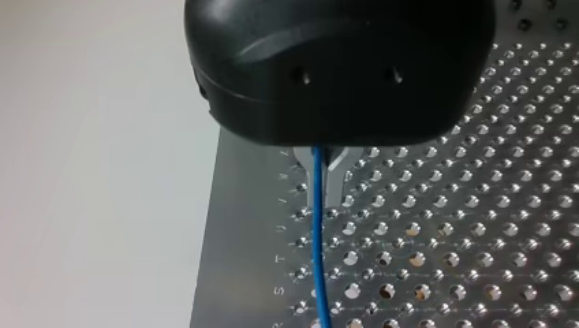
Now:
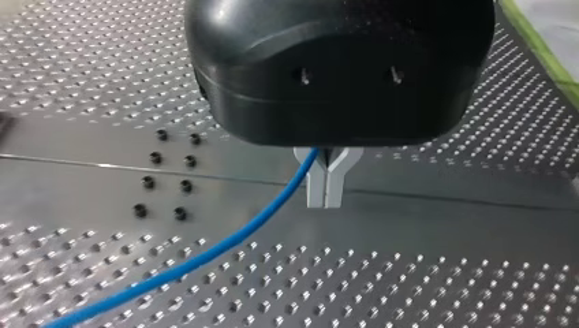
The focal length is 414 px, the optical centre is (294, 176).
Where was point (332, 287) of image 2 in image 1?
out of view
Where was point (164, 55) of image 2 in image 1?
out of view
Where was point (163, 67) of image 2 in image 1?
out of view
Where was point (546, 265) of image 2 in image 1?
out of view
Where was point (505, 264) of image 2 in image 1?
out of view
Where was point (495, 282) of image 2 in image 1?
out of view
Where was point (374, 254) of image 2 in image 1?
out of view
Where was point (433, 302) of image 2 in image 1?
out of view
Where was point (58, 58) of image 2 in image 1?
out of view
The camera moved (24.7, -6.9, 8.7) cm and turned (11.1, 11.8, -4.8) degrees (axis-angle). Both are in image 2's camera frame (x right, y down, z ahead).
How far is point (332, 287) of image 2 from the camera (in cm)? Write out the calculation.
Same point in image 1: out of view, so can't triangulate
Depth ≈ 31.3 cm
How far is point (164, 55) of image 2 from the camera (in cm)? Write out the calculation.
Same point in image 1: out of view, so can't triangulate
Depth ≈ 48.3 cm
